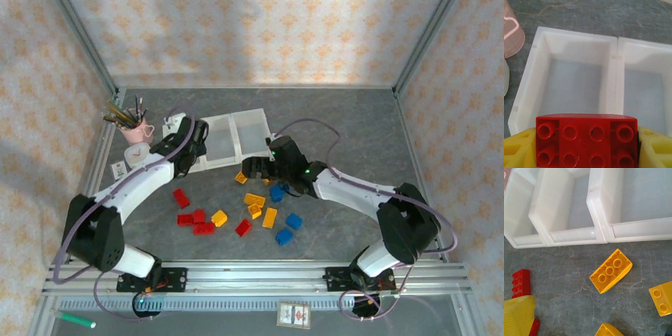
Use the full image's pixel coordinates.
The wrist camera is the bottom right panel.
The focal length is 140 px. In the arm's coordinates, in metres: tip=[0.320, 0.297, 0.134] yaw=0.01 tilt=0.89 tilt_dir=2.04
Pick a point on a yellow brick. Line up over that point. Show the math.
Yellow brick: at (611, 270)
Spot straight below the gripper: (644, 298)
Gap right in the image ≈ -0.042 m
Gap up in the image ≈ 0.039 m
Image right, in the arm's axes = (cos(yaw), sin(yaw)) = (cos(0.01), sin(0.01)) = (1.000, 0.010)
Image up, in the arm's axes = (-sin(yaw), cos(yaw)) = (-0.010, 1.000)
Move = gap right * image right + gap up * image up = -0.042 * (1.000, 0.010) + 0.039 * (-0.010, 1.000) = (-0.042, 0.039) m
Target = tip + move = (0.320, 0.297) + (-0.042, 0.039) = (0.278, 0.336) m
Length of the move = sqrt((-0.042)^2 + 0.039^2) = 0.057 m
Already lined up (within 0.02 m)? 0.057 >= 0.02, so no
